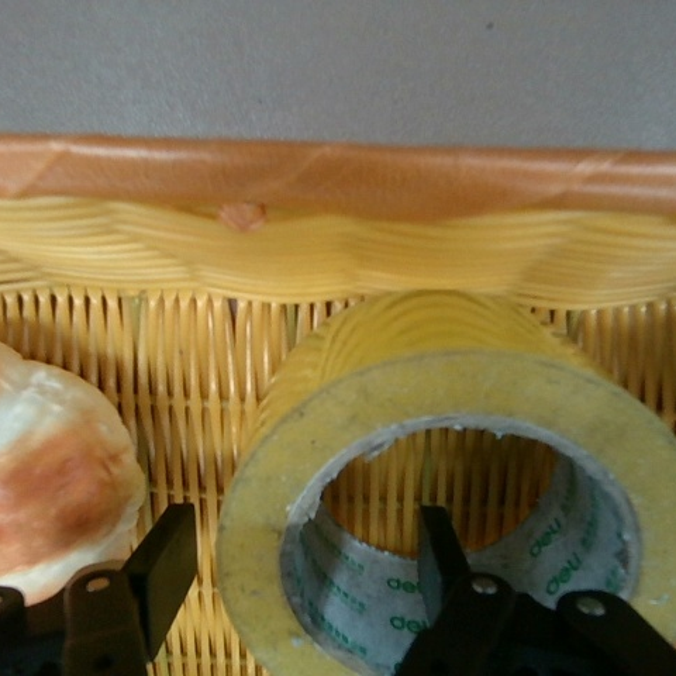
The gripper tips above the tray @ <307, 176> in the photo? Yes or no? No.
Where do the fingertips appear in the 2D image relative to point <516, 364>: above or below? The fingertips appear below point <516, 364> in the 2D image.
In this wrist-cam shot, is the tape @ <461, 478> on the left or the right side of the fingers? With the gripper as reference, the tape @ <461, 478> sits to the right.
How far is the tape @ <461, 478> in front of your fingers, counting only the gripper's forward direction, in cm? For the fingertips to be even with the tape @ <461, 478>, the arm must advance 1.5 cm.
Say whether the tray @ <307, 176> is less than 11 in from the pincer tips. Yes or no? Yes
